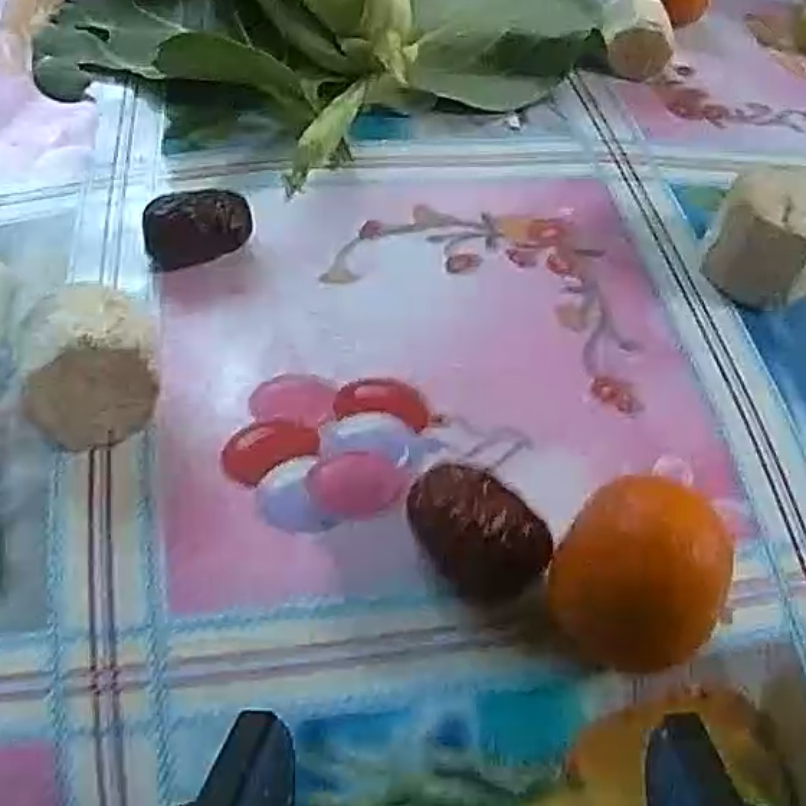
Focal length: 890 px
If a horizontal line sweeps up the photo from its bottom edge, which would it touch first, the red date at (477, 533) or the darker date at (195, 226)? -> the red date
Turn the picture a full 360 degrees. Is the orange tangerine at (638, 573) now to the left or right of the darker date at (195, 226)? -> right
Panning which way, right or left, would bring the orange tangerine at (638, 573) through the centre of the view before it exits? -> right
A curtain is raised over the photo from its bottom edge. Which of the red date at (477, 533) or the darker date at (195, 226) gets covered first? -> the red date
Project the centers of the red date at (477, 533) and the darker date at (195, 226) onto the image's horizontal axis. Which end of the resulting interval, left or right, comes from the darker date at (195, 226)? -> left
